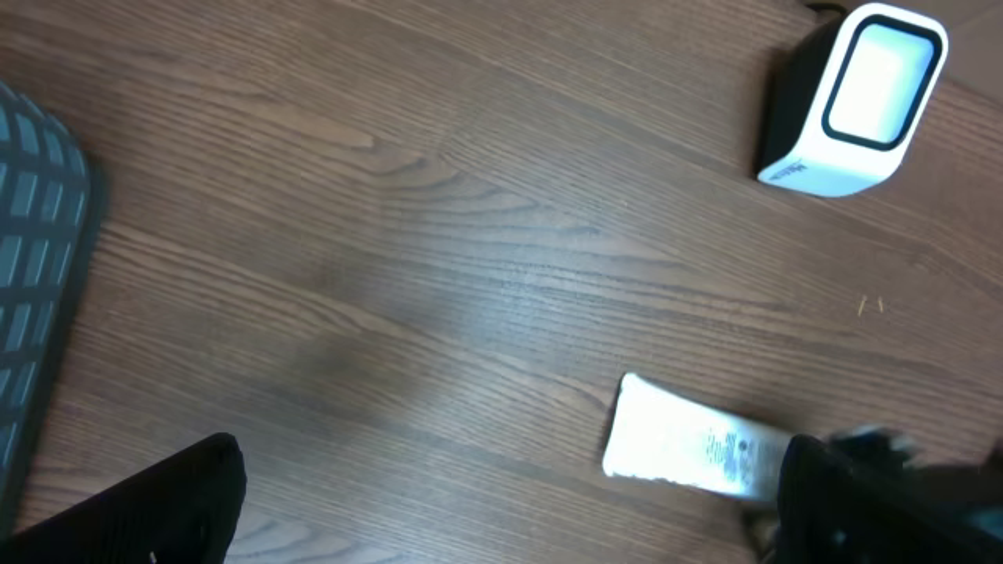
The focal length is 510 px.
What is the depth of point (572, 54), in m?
0.405
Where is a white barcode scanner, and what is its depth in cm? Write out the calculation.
Location: (858, 75)
Edges: (781, 72), (913, 129)
Span in pixels = sqrt((913 - 781)^2 + (129 - 72)^2) = 144 px
Actual span ≈ 10.4 cm
Depth = focal length * actual span / span in pixels = 510 * 10.4 / 144 = 36.8 cm
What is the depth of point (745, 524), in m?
0.423
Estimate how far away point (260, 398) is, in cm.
36.1
